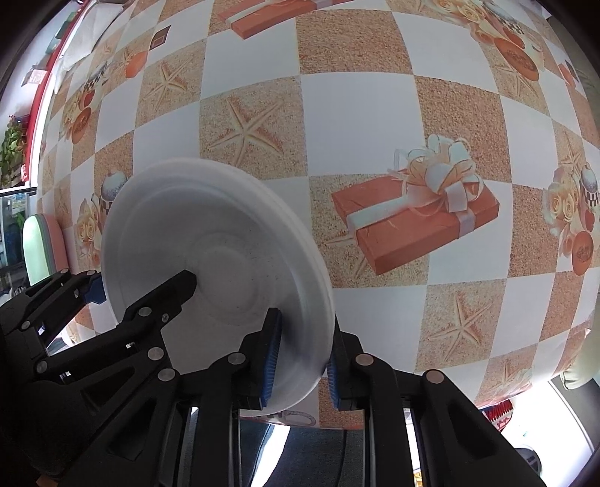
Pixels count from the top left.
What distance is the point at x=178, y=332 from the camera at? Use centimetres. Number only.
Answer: 13.0
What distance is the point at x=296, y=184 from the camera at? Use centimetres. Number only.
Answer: 11.6
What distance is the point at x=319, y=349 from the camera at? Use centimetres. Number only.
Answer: 9.1
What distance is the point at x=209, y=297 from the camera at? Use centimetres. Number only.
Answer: 14.4
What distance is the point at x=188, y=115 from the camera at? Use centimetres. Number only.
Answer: 11.3
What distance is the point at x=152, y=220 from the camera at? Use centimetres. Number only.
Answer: 10.8
